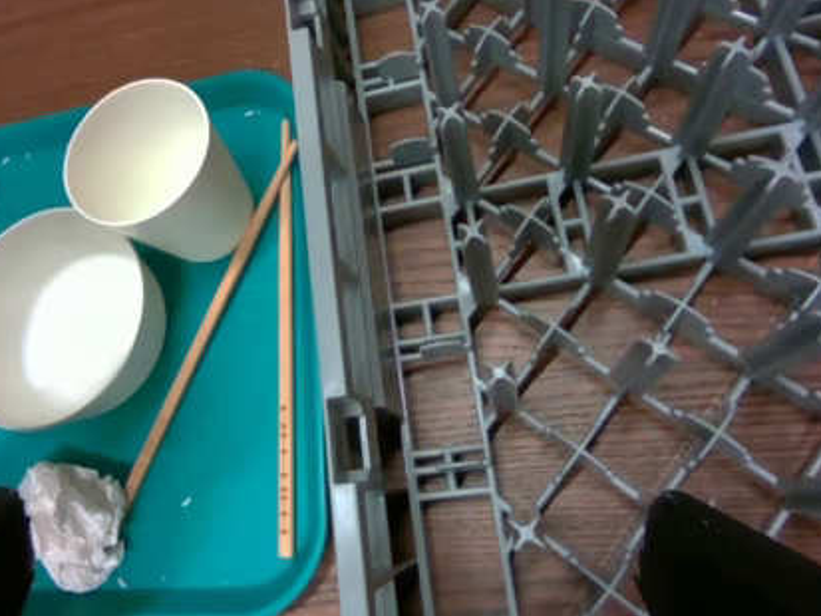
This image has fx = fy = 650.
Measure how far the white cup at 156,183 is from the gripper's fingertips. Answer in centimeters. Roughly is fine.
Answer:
~28 centimeters
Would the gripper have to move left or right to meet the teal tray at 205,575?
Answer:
Left
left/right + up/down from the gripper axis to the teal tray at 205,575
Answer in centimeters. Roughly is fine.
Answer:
Left 6 centimeters, down 19 centimeters
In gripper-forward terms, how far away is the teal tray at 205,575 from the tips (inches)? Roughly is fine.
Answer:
~6 inches
